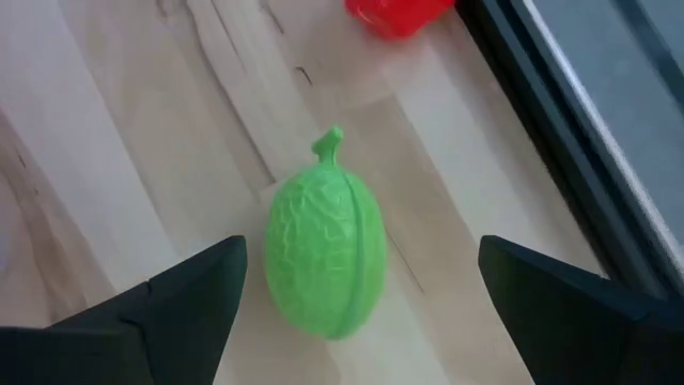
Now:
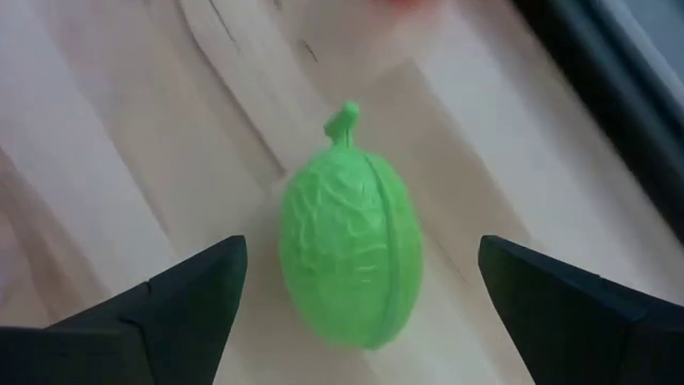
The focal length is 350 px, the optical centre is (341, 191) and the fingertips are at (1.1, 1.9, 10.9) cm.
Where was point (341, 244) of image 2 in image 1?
[317, 246]
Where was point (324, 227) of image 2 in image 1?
[304, 230]
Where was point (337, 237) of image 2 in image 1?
[314, 240]
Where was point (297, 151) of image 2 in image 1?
[286, 162]
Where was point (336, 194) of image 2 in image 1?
[317, 204]
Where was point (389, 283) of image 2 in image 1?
[354, 282]
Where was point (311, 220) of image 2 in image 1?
[294, 224]
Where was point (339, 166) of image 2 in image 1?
[322, 181]
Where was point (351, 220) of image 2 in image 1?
[327, 227]
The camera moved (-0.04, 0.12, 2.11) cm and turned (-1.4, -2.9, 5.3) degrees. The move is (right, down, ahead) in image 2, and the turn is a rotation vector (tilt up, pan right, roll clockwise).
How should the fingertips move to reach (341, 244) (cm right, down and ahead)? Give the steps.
Same point in image 1: (317, 246)
Lens distortion: small
Without the rotation = (317, 246) rotated by (1.4, 2.9, -5.3) degrees = (340, 238)
Parallax in y = 238 - 244 = -6 px, too small to triangulate
Depth: about 10.5 cm
Right of the camera = (x - centre x) * depth / focal length = (341 - 341) * 10.5 / 350 = 0.0 cm
Down from the camera = (y - centre y) * depth / focal length = (244 - 191) * 10.5 / 350 = 1.6 cm
Offset = (right, down, depth) - fingertips = (0.0, 1.6, 10.5) - (1.1, 1.9, 10.9) = (-1.1, -0.3, -0.4) cm
If I closed now, would that point be between the fingertips? yes
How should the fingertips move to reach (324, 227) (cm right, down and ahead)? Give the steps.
Same point in image 1: (304, 230)
Lens distortion: small
Without the rotation = (304, 230) rotated by (1.4, 2.9, -5.3) degrees = (325, 224)
Parallax in y = 224 - 227 = -3 px, too small to triangulate
Depth: about 10.7 cm
Right of the camera = (x - centre x) * depth / focal length = (324 - 341) * 10.7 / 350 = -0.5 cm
Down from the camera = (y - centre y) * depth / focal length = (227 - 191) * 10.7 / 350 = 1.1 cm
Offset = (right, down, depth) - fingertips = (-0.5, 1.1, 10.7) - (1.1, 1.9, 10.9) = (-1.6, -0.8, -0.2) cm
If I closed now, would that point be between the fingertips? yes
